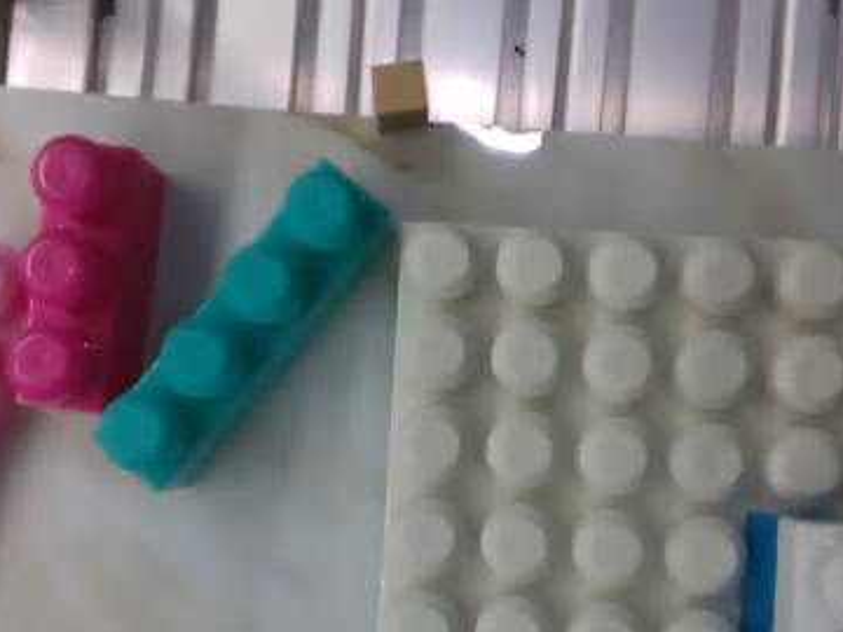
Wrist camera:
If the photo were rotated 180 degrees, which side of the magenta brick near (78,354) would the white studded baseplate near (654,385) be on, right or left? Left.
Ranking the objects by how close they appear to the image's bottom edge, closest first, does the small wooden cube near (399,90) rank above the magenta brick near (78,354)? No.
If the picture were mirrored horizontally, on which side of the magenta brick near (78,354) would the small wooden cube near (399,90) show up, left or right? Left.
